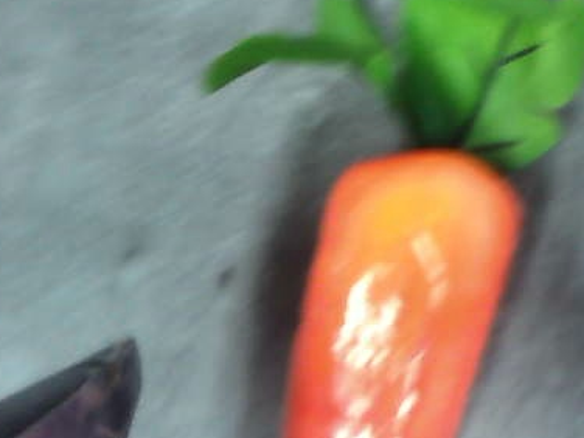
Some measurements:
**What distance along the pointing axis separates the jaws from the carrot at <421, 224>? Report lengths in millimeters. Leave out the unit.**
6

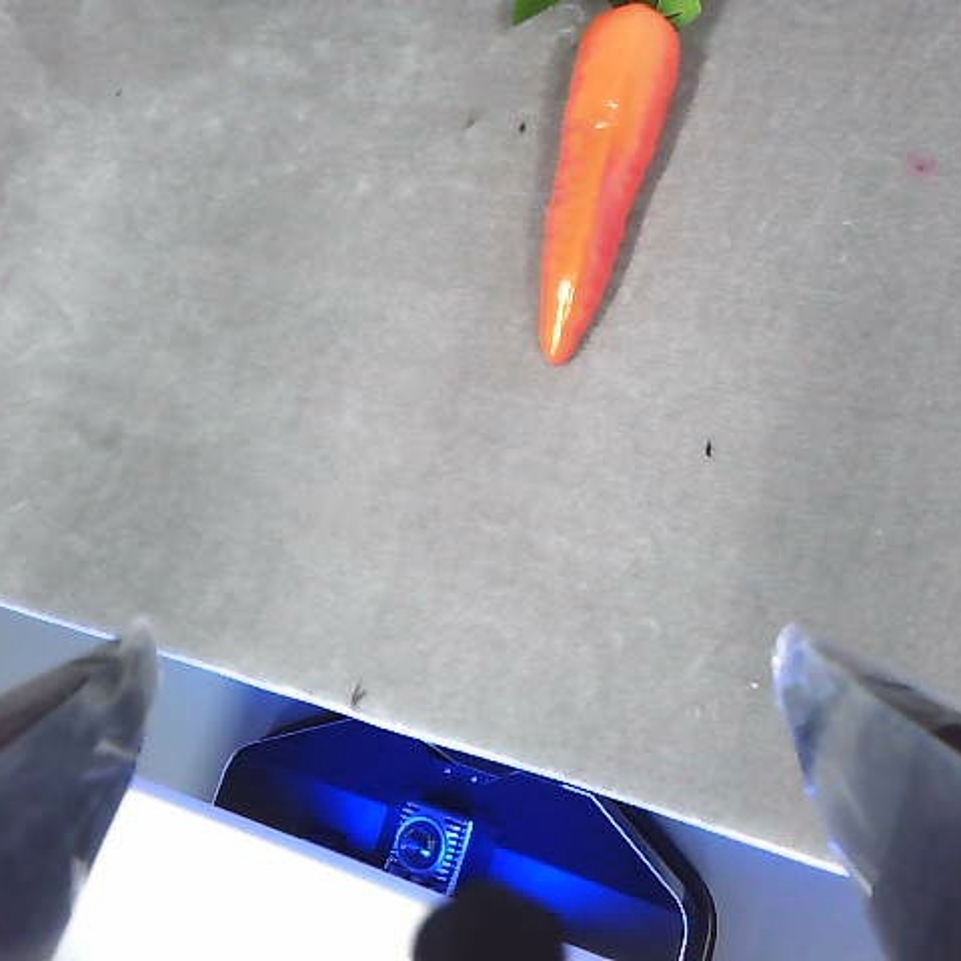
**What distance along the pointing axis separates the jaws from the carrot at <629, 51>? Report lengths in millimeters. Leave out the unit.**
263

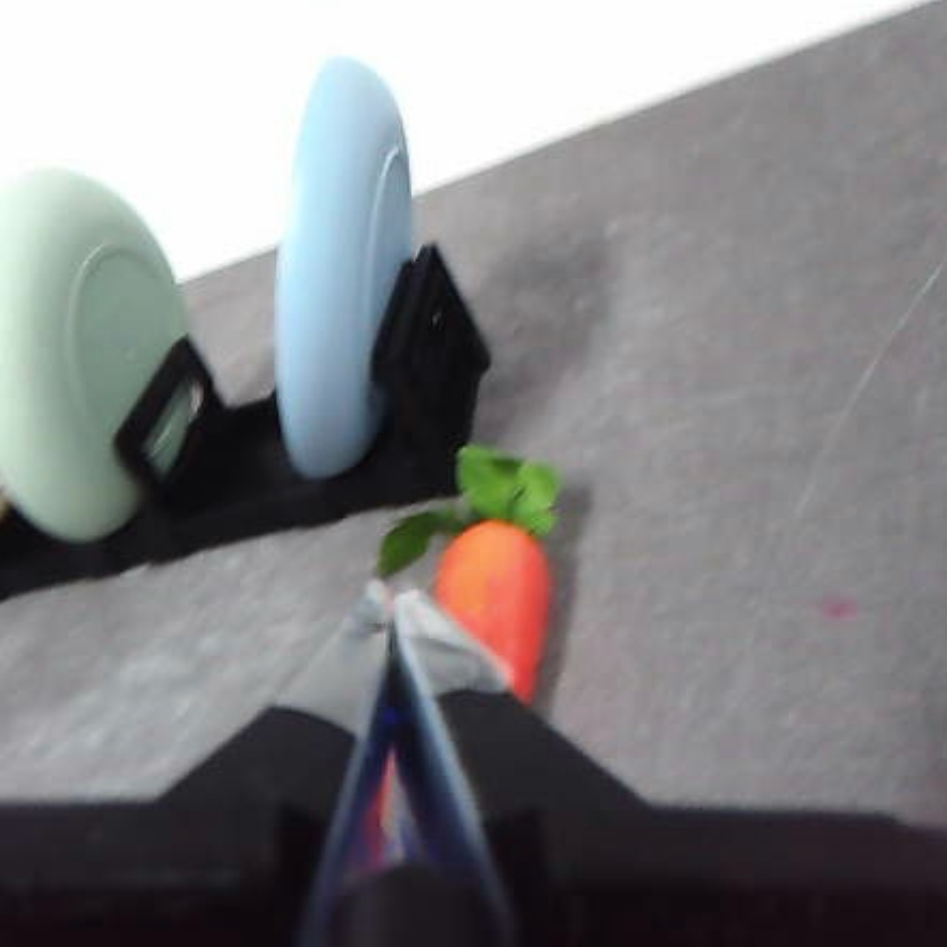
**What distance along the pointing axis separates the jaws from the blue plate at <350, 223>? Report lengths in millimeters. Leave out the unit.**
269

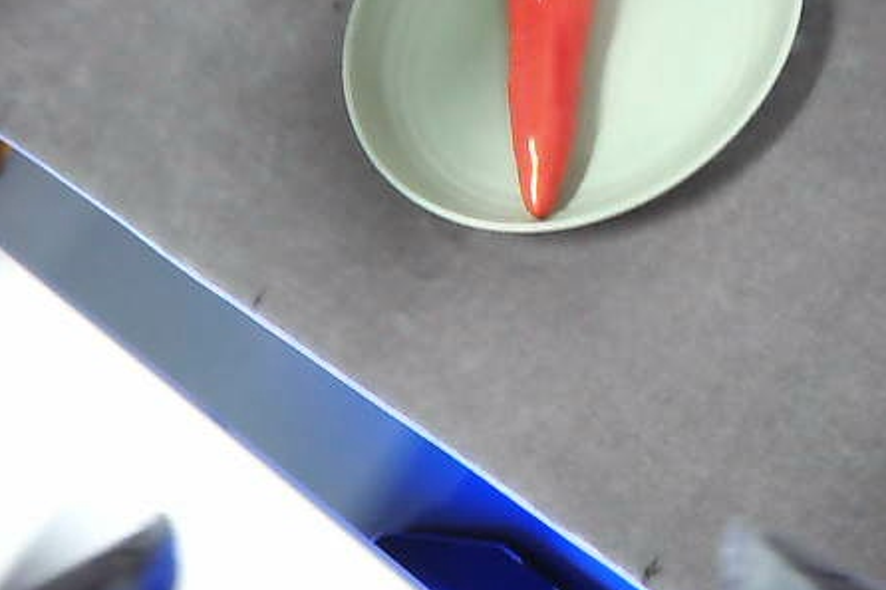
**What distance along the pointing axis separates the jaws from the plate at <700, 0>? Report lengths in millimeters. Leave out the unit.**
298

